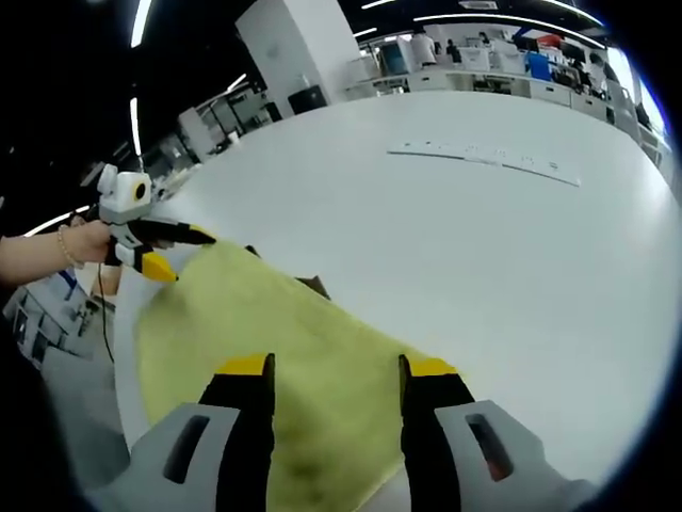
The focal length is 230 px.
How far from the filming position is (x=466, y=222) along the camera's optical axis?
0.572 feet

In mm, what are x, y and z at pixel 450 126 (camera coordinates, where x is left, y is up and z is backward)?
(-212, 245, -332)

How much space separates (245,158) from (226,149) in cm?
77.3

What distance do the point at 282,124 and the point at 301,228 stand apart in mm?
1025

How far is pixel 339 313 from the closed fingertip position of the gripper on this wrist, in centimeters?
3.1

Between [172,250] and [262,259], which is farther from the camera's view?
[172,250]

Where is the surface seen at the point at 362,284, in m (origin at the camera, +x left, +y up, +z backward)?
(-0.020, -0.021, -0.172)

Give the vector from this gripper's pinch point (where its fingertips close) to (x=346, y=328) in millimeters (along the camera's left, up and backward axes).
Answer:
(5, 9, -15)

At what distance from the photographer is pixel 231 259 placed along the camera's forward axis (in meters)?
0.24

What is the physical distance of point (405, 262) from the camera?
171mm

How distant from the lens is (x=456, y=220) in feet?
0.59

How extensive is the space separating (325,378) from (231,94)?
671.6 centimetres

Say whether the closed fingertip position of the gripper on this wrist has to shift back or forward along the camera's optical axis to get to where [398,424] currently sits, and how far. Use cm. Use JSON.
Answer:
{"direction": "back", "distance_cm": 3.9}

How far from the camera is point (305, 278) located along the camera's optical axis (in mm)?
180

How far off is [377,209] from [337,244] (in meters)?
0.06

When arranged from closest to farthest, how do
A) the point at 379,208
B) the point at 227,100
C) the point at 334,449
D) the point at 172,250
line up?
the point at 334,449 → the point at 379,208 → the point at 172,250 → the point at 227,100

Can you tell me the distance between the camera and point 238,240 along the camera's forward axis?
29.5cm

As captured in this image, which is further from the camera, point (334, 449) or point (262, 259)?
point (262, 259)

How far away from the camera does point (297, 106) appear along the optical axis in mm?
2234

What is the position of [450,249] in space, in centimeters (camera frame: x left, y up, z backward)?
(-9.0, 0.7, -16.3)

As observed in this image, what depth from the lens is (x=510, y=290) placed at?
119 mm

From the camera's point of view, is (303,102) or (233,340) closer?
(233,340)

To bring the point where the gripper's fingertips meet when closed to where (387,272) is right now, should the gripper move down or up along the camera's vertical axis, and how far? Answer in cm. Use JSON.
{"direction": "up", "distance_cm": 4.4}

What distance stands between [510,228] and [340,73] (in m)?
3.01

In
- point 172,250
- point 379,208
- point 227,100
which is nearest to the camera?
point 379,208

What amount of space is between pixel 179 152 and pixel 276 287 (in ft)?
22.18

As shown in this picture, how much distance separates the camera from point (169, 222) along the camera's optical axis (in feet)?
0.90
